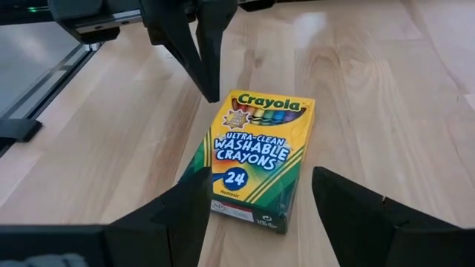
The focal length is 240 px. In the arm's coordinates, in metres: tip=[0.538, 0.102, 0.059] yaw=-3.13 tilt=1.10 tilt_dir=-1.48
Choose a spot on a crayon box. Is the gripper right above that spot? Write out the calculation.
Crayon box: at (251, 148)
Going straight down, the gripper lands at: (267, 211)
Offset right in the picture ≈ -0.008 m
Offset up in the picture ≈ 0.045 m
Picture right, in the arm's axes = (cos(yaw), sin(yaw)) = (cos(-3.13), sin(-3.13)) = (-1.000, -0.012)
Picture up, in the arm's axes = (-sin(yaw), cos(yaw)) = (0.012, -1.000)
Move = offset right × picture right + offset up × picture up = -0.008 × (-1.000, -0.012) + 0.045 × (0.012, -1.000) = (0.009, -0.045) m
Target = tip + move = (0.538, 0.102) + (0.009, -0.045) = (0.547, 0.057) m
Distance to move = √(0.009² + (-0.045)²) = 0.046 m
Lined up (within 0.02 m)? 0.046 ≥ 0.02, so no
